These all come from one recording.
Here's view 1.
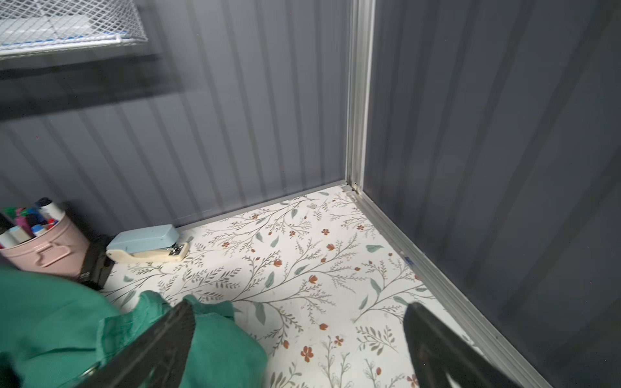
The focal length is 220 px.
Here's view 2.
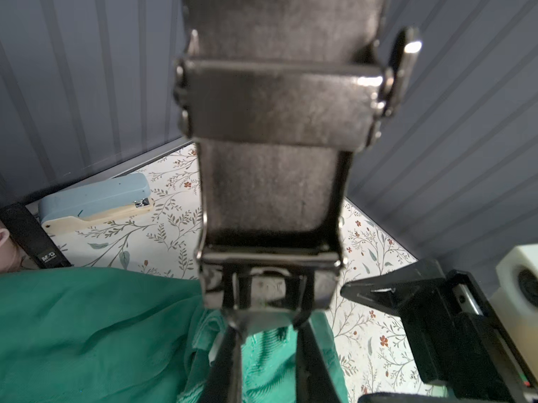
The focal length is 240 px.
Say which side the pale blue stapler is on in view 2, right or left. Left
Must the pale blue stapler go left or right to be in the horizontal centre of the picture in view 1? Right
